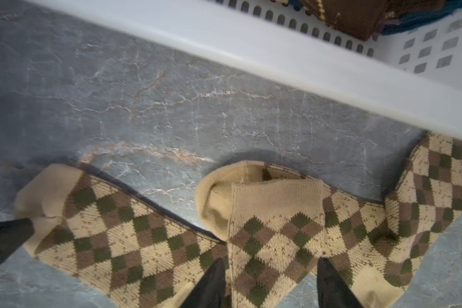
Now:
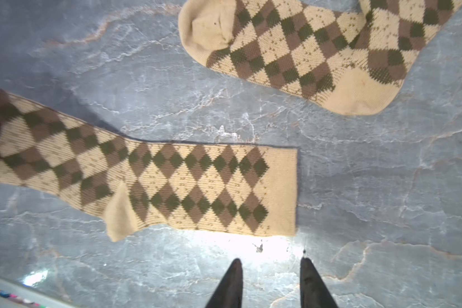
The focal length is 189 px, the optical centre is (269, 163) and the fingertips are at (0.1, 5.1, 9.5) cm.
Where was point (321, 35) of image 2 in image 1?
[345, 227]
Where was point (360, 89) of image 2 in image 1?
[374, 282]
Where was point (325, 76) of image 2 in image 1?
[346, 269]
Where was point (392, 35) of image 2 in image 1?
[407, 250]
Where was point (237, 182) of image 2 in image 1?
out of view
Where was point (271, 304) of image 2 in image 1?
out of view
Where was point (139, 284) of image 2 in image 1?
out of view
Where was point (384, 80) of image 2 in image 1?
[394, 284]
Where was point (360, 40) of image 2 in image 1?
[381, 247]
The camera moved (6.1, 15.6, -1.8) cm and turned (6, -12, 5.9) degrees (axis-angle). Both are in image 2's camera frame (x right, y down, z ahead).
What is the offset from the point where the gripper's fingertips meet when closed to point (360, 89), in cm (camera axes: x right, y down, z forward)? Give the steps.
In image 1: (374, 282)
Lens distortion: small
Corrected for the turn = (374, 282) rotated by (-6, 12, -5.9) degrees = (463, 320)
Parallax in y = 320 − 89 = 231 px
Pixels from centre = 320 − 163 = 157 px
Depth = (focal length × move down − pixels from centre × move ahead) / parallax = (189 × 15.6 − 157 × (-1.8)) / 231 = (2948.4 − (-282.6)) / 231 = 3231 / 231 = 14.0 cm
Right of the camera ≈ 6.8 cm
Down from the camera ≈ -5.1 cm
Offset = (right, down, depth) − fingertips = (6.8, -5.1, 14.0) − (0.1, 5.1, 9.5) = (6.7, -10.2, 4.5) cm
Between the fingers? no
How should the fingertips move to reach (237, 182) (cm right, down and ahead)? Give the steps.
In image 1: out of view, so can't triangulate
Depth by eye ≈ 17.3 cm
Right of the camera = (x − centre x) × depth / focal length = (237 − 269) × 17.3 / 189 = -2.9 cm
Down from the camera = (y − centre y) × depth / focal length = (182 − 163) × 17.3 / 189 = 1.7 cm
Offset = (right, down, depth) − fingertips = (-2.9, 1.7, 17.3) − (0.1, 5.1, 9.5) = (-3.0, -3.4, 7.8) cm
Between the fingers? no
